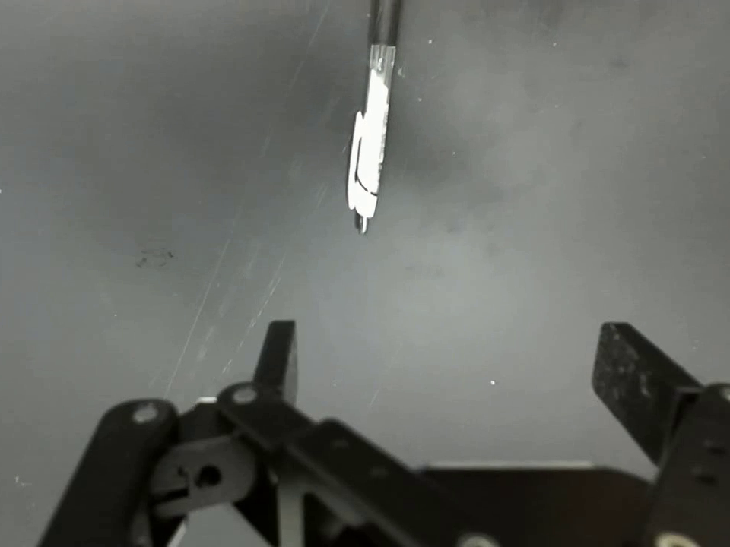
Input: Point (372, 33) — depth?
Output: 24.9 cm
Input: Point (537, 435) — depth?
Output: 33.8 cm
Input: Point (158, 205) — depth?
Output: 26.7 cm
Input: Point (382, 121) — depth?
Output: 26.2 cm
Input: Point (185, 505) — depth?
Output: 11.2 cm
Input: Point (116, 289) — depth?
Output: 28.0 cm
